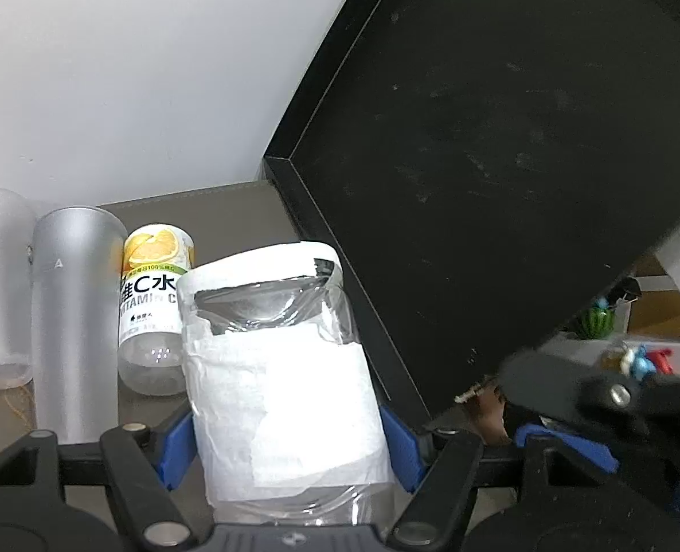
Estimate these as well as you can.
distance camera the point at (x=485, y=19)
Answer in cm.
29.4 cm.
Less than 60 cm from the camera: is that where the large black panel at (x=497, y=153) is?
Yes.
What distance separates the point at (x=162, y=258) from the camera (cm)?
30.7 cm.
